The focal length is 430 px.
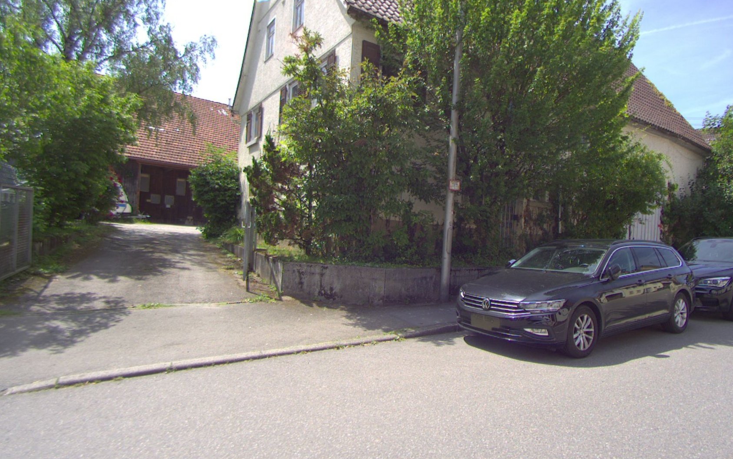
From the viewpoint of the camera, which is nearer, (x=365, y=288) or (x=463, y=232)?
(x=365, y=288)

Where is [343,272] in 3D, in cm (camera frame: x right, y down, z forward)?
(-42, 78, 805)

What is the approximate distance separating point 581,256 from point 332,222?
15.9 feet

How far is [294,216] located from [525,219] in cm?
747

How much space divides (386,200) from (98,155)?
294 inches

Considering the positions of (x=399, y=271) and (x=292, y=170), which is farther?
(x=292, y=170)

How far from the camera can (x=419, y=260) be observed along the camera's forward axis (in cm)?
898

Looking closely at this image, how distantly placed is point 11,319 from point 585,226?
13.0 m

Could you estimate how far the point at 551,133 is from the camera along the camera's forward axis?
844 cm

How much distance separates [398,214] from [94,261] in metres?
7.14

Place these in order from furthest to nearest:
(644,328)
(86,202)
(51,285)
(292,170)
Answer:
(86,202) > (292,170) > (51,285) > (644,328)

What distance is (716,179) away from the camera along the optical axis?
55.7 ft

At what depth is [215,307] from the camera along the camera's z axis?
23.5ft

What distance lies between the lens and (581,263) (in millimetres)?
7965

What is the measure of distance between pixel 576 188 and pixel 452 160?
205 inches

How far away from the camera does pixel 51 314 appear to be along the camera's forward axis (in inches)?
245

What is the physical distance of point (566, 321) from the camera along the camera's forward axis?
5.28 m

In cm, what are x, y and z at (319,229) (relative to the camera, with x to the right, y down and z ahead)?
(-109, -1, 995)

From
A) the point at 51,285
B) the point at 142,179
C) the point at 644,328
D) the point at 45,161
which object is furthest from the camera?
the point at 142,179

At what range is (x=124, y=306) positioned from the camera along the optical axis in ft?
22.5

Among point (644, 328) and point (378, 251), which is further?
point (378, 251)

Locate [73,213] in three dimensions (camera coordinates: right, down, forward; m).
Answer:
(-9.17, -0.47, 13.68)

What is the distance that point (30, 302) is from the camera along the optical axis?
267 inches
